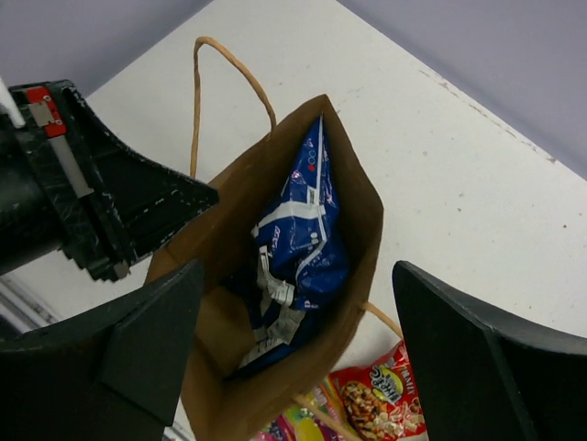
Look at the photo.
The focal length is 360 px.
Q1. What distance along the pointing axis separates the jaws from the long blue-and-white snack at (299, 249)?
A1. 8.3 cm

